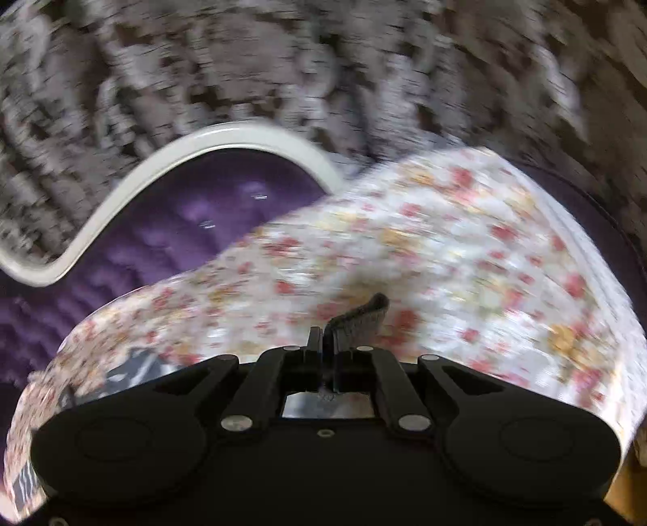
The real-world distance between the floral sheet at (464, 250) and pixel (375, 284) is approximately 9.7 cm.
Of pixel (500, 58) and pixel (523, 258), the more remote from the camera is pixel (500, 58).
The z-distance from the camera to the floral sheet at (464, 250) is 27.9 cm.
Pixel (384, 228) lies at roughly 35.4 cm from the camera.
